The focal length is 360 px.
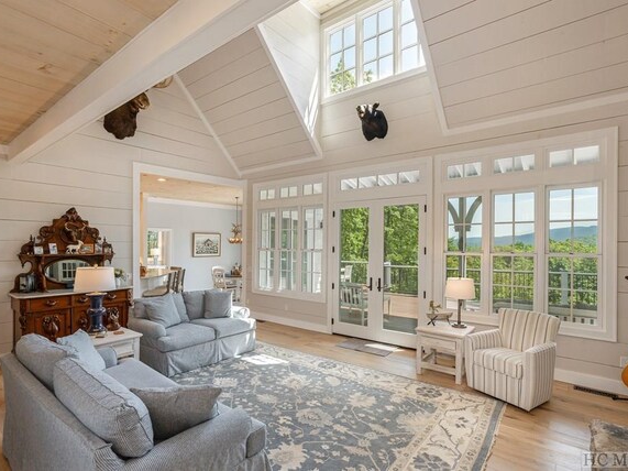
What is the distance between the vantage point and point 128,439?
1500mm

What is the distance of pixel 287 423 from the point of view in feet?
9.89

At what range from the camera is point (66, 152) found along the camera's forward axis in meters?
4.94

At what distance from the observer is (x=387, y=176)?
18.2 ft

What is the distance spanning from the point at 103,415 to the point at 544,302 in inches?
178

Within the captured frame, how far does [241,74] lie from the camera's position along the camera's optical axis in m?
5.47

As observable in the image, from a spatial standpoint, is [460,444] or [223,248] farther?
[223,248]

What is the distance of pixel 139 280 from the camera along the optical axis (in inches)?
223

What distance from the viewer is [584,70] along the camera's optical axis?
12.5 ft

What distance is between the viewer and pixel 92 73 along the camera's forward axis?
8.35ft

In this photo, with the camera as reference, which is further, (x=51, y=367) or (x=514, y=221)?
(x=514, y=221)

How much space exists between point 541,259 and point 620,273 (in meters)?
0.70

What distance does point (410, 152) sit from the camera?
5281mm

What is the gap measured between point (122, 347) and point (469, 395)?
3.50 metres

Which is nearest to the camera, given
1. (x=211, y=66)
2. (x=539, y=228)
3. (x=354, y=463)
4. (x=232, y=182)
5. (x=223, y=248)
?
(x=354, y=463)

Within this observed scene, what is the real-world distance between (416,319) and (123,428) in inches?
174

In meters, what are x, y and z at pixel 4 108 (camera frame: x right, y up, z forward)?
(-2.84, 1.17, 3.20)

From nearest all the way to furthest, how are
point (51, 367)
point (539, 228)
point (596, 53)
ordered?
point (51, 367) < point (596, 53) < point (539, 228)

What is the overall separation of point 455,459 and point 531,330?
1.84 m

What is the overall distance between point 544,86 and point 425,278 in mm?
2678

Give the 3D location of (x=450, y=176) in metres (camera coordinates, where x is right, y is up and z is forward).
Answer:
(1.85, 0.80, 4.96)

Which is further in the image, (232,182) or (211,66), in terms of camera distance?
(232,182)

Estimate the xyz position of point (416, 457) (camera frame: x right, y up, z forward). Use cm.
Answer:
(73, -158, 259)
